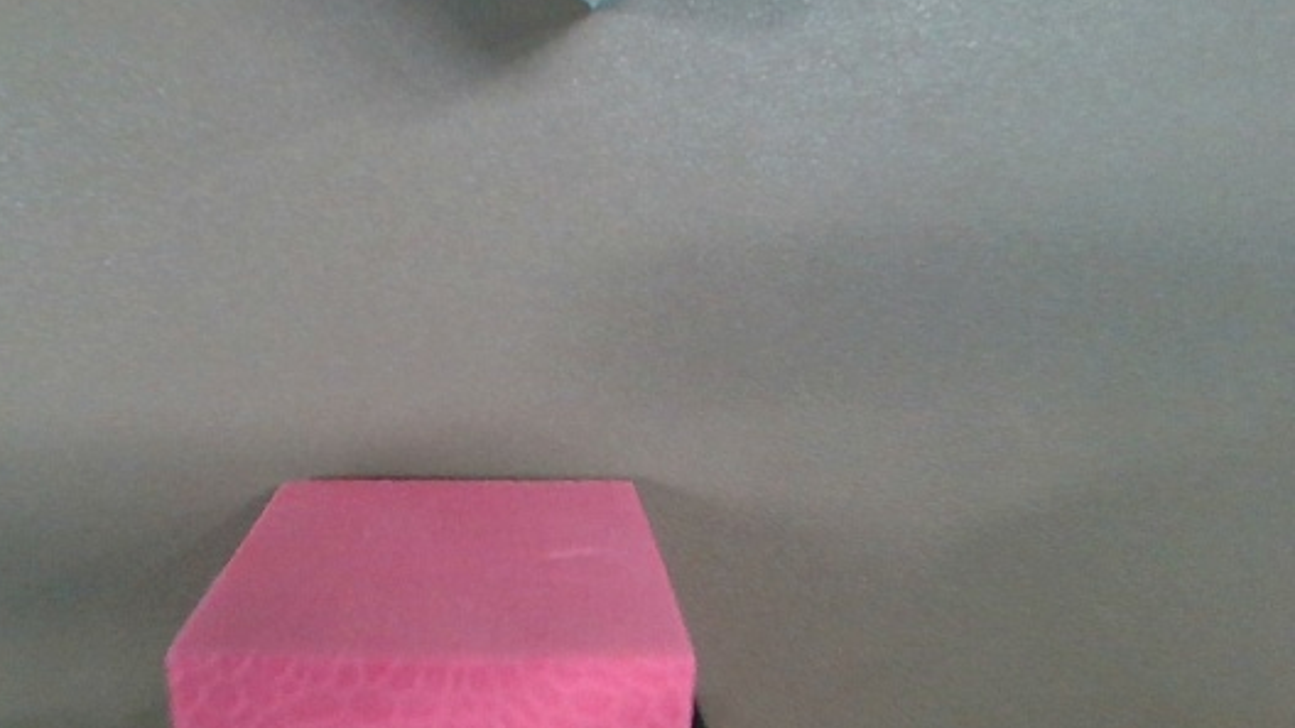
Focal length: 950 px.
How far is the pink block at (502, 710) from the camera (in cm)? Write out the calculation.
Real size ≈ 5.9 cm
Edges: (172, 710), (687, 710)
Size in the image = 687 - 172 = 515 px
Depth = focal length * real size / size in the image = 950 * 5.9 / 515 = 10.9 cm
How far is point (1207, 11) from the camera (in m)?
0.16
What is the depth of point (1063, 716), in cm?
17.9
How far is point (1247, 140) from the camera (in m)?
0.17
